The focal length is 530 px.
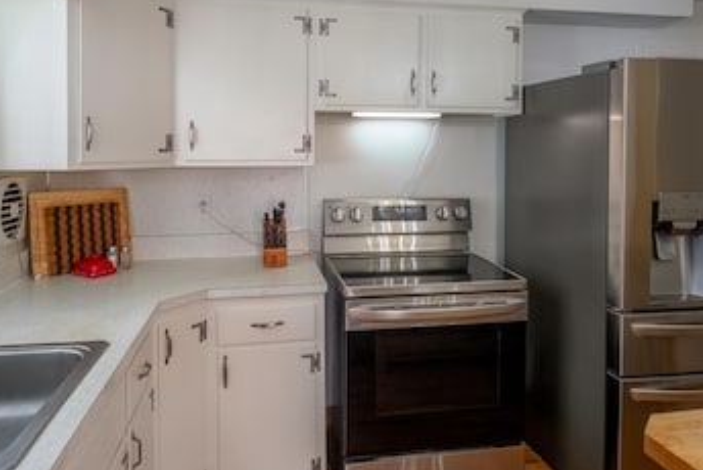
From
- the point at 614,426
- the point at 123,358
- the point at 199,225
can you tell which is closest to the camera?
the point at 123,358

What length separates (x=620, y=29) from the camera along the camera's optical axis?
287 centimetres

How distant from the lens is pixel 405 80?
7.78 feet

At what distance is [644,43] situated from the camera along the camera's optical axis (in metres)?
2.92

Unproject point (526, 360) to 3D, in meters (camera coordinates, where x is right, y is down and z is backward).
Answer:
(0.78, 0.54, -2.48)

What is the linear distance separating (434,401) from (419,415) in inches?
3.1

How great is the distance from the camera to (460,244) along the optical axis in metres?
2.80

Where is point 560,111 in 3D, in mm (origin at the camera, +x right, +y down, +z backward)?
(912, -550, -2260)

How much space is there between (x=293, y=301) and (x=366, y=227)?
2.19 feet

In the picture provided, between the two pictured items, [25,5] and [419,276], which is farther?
[419,276]

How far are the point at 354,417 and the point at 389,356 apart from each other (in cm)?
27

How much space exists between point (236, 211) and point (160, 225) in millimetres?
363

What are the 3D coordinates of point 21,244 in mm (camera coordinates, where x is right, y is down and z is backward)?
(-1324, 23, -2133)

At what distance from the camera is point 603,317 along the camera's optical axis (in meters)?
2.12

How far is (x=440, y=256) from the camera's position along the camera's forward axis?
109 inches

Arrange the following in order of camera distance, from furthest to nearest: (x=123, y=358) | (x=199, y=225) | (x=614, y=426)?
(x=199, y=225), (x=614, y=426), (x=123, y=358)

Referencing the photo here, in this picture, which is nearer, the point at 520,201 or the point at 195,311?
the point at 195,311

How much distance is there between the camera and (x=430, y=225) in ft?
9.02

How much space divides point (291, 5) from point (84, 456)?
184 centimetres

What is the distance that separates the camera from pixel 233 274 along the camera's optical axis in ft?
7.53

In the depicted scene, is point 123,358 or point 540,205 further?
point 540,205

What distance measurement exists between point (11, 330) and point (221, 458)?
997mm

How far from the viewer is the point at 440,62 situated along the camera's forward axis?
2385 mm
